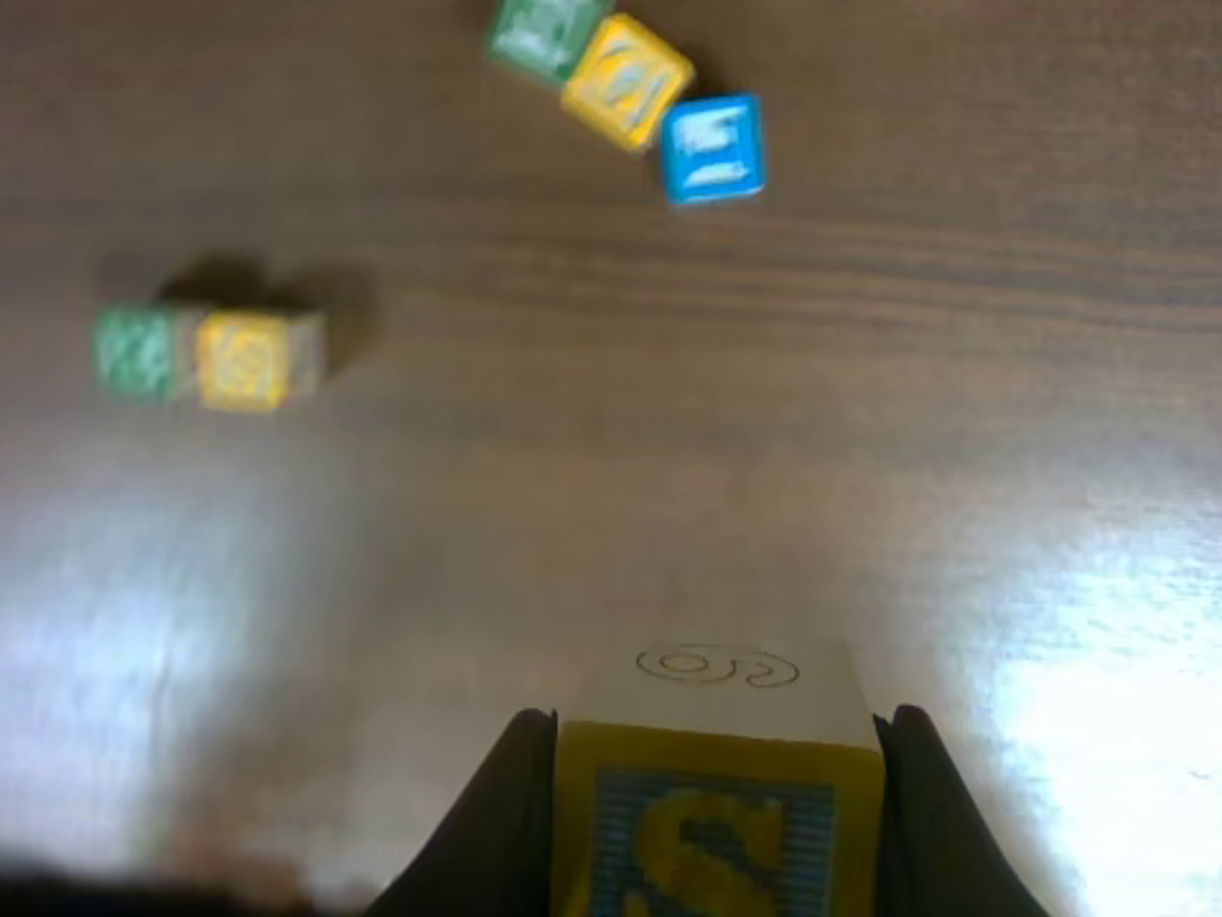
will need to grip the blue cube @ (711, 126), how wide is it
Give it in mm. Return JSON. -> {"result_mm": 32}
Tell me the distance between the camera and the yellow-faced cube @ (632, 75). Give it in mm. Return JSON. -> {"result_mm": 261}
